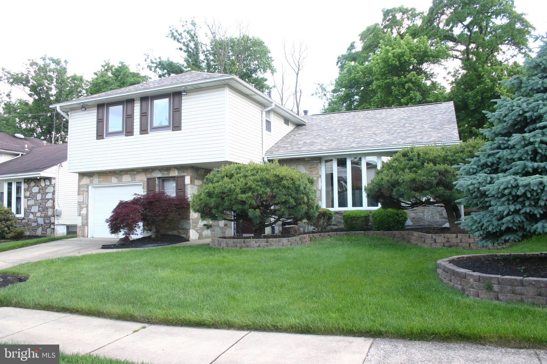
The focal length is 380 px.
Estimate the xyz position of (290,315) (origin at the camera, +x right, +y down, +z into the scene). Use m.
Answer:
(0.18, 1.43, 4.05)

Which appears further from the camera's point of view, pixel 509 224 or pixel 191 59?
pixel 191 59

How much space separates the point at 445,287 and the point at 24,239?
1610 cm

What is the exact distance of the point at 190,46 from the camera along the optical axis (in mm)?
28844

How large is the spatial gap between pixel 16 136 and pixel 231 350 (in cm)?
2571

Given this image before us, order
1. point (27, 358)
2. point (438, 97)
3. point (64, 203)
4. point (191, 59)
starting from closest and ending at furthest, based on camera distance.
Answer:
point (27, 358), point (64, 203), point (438, 97), point (191, 59)

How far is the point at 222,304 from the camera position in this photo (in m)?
4.61

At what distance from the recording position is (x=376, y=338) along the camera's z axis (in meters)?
3.54

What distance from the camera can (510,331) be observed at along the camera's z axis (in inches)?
133

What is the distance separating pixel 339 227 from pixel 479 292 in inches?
300

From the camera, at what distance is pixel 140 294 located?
520cm

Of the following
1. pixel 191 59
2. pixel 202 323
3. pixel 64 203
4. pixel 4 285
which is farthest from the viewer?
pixel 191 59

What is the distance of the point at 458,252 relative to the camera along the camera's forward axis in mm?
7559

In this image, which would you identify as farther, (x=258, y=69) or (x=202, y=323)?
(x=258, y=69)

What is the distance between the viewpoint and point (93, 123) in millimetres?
13414

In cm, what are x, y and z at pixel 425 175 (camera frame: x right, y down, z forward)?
(333, -15, 830)

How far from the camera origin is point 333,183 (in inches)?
502

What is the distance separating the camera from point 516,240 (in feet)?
16.9

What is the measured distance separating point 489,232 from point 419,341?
285 cm

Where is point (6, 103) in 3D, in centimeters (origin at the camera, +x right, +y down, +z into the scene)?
(-2369, -693, 3366)

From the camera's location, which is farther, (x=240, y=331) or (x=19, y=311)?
(x=19, y=311)

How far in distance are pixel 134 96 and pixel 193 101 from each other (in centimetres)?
213

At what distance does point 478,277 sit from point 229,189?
5.84 m
